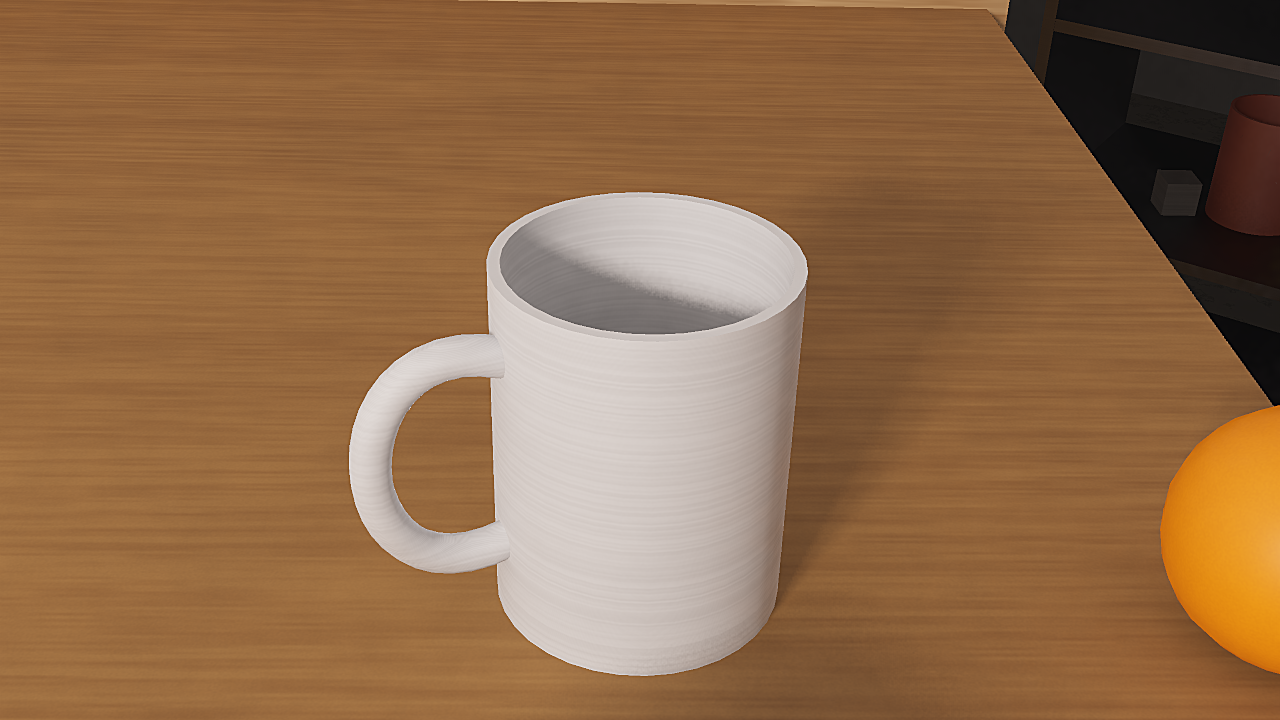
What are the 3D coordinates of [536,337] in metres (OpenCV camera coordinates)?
(-0.023, -0.005, 0.320)

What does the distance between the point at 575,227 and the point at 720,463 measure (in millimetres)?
78

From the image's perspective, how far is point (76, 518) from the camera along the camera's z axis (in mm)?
408

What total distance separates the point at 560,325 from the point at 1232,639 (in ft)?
0.593

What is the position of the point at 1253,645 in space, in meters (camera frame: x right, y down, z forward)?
(0.146, 0.068, 0.346)

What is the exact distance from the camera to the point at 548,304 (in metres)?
0.376

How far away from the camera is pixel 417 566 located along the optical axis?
1.166ft

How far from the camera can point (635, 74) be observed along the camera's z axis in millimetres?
721

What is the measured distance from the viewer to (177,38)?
0.750 metres

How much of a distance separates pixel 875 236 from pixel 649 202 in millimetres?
220

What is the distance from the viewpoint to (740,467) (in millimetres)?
337

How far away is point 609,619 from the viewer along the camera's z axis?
352mm

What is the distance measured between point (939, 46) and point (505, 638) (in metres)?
0.501

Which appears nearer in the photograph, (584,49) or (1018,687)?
(1018,687)

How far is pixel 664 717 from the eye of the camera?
0.349 meters

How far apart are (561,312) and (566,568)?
7.1cm

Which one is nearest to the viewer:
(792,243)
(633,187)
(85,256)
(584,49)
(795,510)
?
(792,243)

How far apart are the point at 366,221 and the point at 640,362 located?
0.287 metres

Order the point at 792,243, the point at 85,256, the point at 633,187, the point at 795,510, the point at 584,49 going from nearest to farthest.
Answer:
the point at 792,243, the point at 795,510, the point at 85,256, the point at 633,187, the point at 584,49

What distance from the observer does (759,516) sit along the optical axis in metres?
0.351

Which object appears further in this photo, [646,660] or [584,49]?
[584,49]

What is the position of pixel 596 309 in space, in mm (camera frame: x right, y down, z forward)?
(-12, -13, 386)
